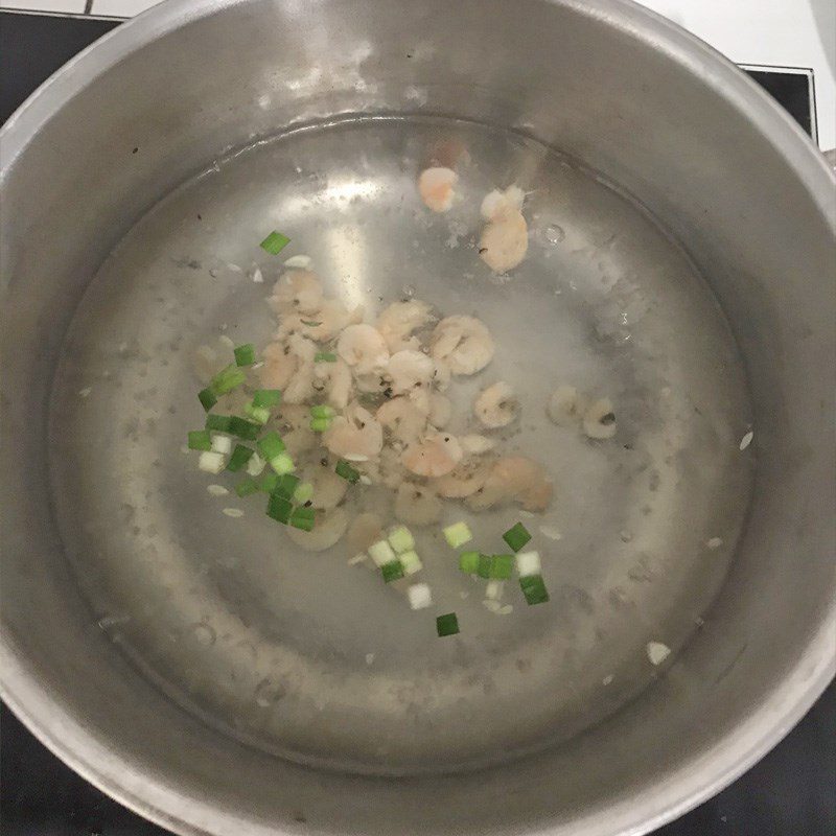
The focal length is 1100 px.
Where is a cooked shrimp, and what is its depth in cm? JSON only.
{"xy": [514, 485], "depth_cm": 35.7}
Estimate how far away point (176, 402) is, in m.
0.367
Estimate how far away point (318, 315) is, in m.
0.370
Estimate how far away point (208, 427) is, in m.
0.359
